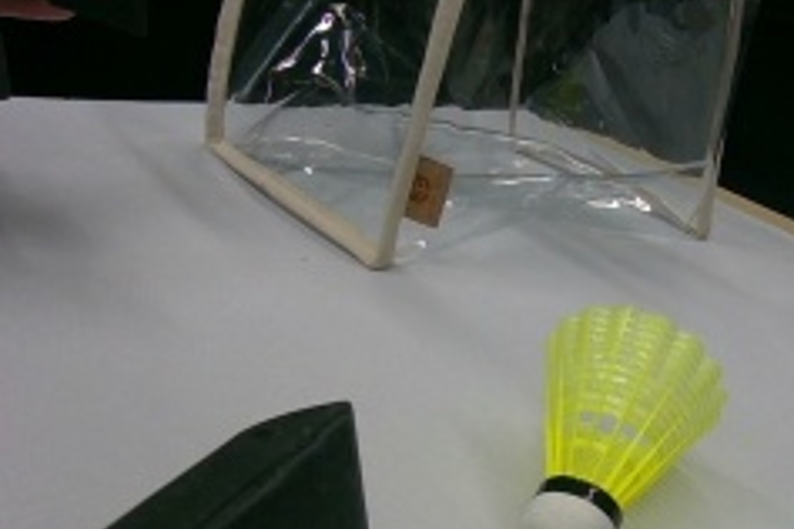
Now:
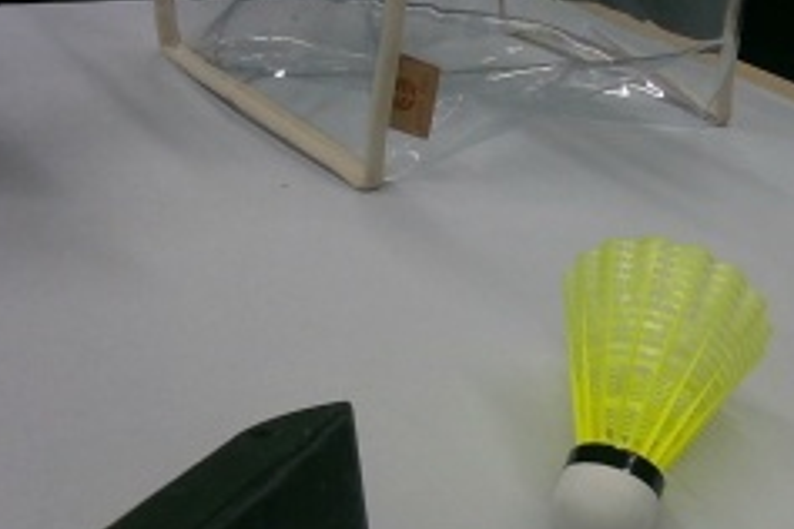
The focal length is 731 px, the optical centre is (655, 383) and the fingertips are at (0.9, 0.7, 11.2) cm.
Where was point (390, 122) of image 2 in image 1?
[405, 211]
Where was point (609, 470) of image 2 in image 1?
[574, 499]
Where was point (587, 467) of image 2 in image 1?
[554, 496]
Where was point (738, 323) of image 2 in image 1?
[695, 384]
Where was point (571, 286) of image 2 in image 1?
[551, 346]
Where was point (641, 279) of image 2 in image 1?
[612, 341]
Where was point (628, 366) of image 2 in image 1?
[596, 413]
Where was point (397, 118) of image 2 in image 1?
[411, 209]
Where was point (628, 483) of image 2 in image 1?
[590, 512]
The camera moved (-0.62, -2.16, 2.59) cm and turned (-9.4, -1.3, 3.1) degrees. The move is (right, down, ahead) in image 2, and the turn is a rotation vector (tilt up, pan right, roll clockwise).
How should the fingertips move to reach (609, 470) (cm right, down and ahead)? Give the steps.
In image 1: (574, 499)
Lens distortion: small
Without the rotation = (574, 499) rotated by (9.4, 1.3, -3.1) degrees = (595, 382)
Shift in y = 382 - 470 = -88 px
Pixels from centre = 382 - 383 = -1 px
Depth = (focal length * move down - pixels from centre * move ahead) / shift = (731 * (-2.16) - (-1) * 2.59) / (-88) = (-1578.96 - (-2.59)) / (-88) = -1576.37 / (-88) = 17.9 cm
Right of the camera = (x - centre x) * depth / focal length = (609 - 655) * 17.9 / 731 = -1.1 cm
Down from the camera = (y - centre y) * depth / focal length = (470 - 383) * 17.9 / 731 = 2.1 cm
Offset = (right, down, depth) - fingertips = (-1.1, 2.1, 17.9) - (0.9, 0.7, 11.2) = (-2.0, 1.4, 6.7) cm
Is that point where the fingertips would close? no
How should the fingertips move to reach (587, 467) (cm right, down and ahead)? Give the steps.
In image 1: (554, 496)
Lens distortion: small
Without the rotation = (554, 496) rotated by (9.4, 1.3, -3.1) degrees = (575, 380)
Shift in y = 380 - 467 = -87 px
Pixels from centre = 380 - 383 = -3 px
Depth = (focal length * move down - pixels from centre * move ahead) / shift = (731 * (-2.16) - (-3) * 2.59) / (-87) = (-1578.96 - (-7.77)) / (-87) = -1571.19 / (-87) = 18.1 cm
Right of the camera = (x - centre x) * depth / focal length = (587 - 655) * 18.1 / 731 = -1.7 cm
Down from the camera = (y - centre y) * depth / focal length = (467 - 383) * 18.1 / 731 = 2.1 cm
Offset = (right, down, depth) - fingertips = (-1.7, 2.1, 18.1) - (0.9, 0.7, 11.2) = (-2.6, 1.4, 6.9) cm
Is that point where the fingertips would close? no
